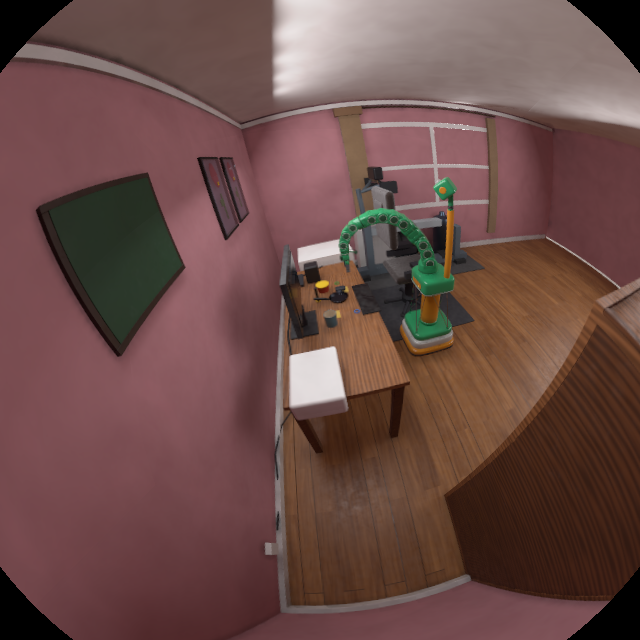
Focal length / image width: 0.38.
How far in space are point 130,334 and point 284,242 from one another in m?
3.38

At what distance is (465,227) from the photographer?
12.278 feet

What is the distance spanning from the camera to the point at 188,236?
3.679 ft

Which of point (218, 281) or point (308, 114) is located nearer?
point (218, 281)

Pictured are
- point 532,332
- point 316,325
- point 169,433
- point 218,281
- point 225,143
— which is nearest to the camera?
point 169,433

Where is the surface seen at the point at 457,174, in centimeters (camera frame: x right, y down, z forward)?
(232.3, -245.8, 314.4)

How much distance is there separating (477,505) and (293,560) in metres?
1.22

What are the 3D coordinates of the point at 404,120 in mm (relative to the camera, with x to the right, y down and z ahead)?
(1265, -2986, 2630)

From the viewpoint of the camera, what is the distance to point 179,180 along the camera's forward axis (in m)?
1.04

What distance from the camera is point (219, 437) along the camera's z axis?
102.2cm

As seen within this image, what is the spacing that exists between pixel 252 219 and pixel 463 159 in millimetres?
3568

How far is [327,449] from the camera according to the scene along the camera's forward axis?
68.41 inches

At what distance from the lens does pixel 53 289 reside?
0.34 metres

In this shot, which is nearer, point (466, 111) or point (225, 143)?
point (225, 143)

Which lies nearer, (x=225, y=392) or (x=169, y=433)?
(x=169, y=433)

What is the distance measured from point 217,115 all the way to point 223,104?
133 millimetres

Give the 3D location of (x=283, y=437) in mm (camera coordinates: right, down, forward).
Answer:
(-310, 998, 1890)

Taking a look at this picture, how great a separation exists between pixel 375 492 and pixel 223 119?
362.6 centimetres

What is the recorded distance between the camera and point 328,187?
10.703 feet

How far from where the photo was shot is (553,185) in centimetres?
304.7

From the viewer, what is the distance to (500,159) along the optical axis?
2.89m

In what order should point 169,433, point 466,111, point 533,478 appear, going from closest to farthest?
point 533,478, point 169,433, point 466,111

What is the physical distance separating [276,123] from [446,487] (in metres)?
4.41
